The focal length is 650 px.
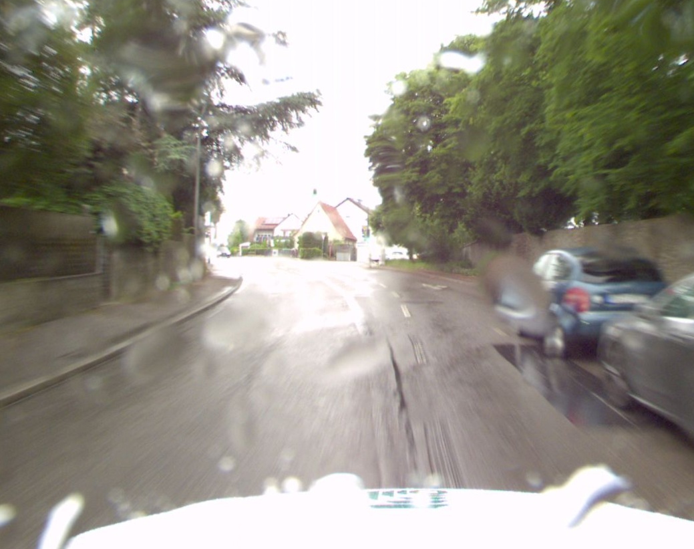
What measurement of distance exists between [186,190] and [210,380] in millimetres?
26610

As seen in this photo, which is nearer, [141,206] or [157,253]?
[141,206]

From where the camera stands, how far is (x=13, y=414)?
650 cm

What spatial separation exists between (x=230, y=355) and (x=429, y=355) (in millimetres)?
2915

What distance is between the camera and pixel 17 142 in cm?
1005

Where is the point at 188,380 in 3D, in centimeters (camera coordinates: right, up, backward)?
(-186, -123, -793)

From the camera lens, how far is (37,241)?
479 inches

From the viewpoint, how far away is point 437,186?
116ft

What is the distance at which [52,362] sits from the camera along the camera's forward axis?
8.77 metres

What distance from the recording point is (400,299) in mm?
18849

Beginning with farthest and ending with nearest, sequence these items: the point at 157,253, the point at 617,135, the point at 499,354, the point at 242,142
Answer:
1. the point at 242,142
2. the point at 157,253
3. the point at 617,135
4. the point at 499,354

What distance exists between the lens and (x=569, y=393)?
27.9 feet

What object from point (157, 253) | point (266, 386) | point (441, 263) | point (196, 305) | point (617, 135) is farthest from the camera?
point (441, 263)

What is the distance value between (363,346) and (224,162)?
22292mm

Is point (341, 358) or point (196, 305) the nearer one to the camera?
point (341, 358)

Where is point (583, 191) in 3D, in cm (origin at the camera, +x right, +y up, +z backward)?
(801, 276, -2131)

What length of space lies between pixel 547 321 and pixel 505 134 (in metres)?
16.0

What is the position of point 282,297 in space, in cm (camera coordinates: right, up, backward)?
(-196, -68, -2043)

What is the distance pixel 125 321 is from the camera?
43.5ft

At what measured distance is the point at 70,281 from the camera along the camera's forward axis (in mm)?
13509

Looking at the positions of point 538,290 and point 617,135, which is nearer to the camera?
point 538,290

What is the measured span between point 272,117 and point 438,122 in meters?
11.9

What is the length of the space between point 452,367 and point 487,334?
349 centimetres
